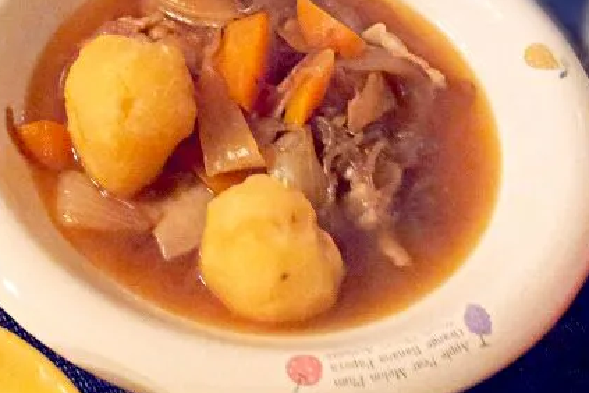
(1) Does the stewed potato seen at column 128, row 109 have a width larger than 0.063 meters?
Solution: Nope
(2) How far does the carrot slice seen at column 244, row 57 lie from the point of view of this shot?
Solution: 0.433 meters
(3) How wide must the gripper open to fit around the carrot slice seen at column 244, row 57?
Solution: 0.017 meters
(4) Give me the range from the camera to the stewed potato seen at column 128, row 109.
Solution: 0.407 meters
